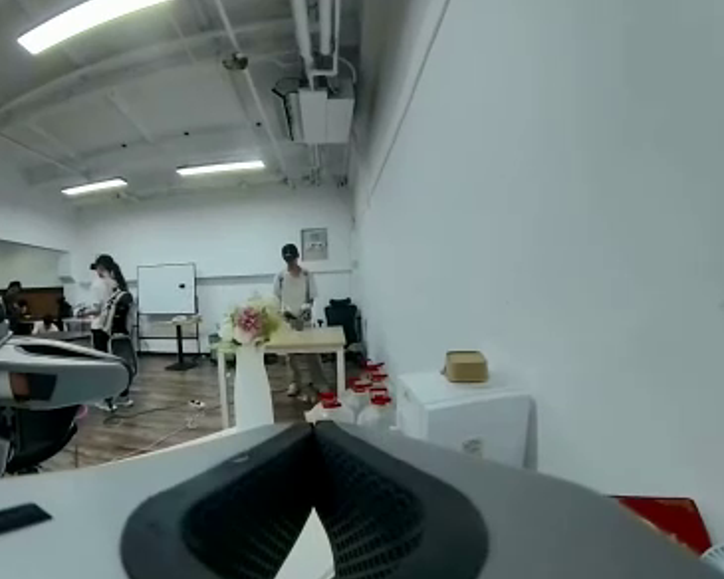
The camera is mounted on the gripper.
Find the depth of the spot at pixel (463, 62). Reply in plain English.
Its depth is about 90 cm.

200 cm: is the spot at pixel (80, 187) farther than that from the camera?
yes

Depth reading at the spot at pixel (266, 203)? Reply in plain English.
I'd say 523 cm.

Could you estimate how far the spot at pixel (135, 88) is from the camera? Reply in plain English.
Somewhere near 244 cm.

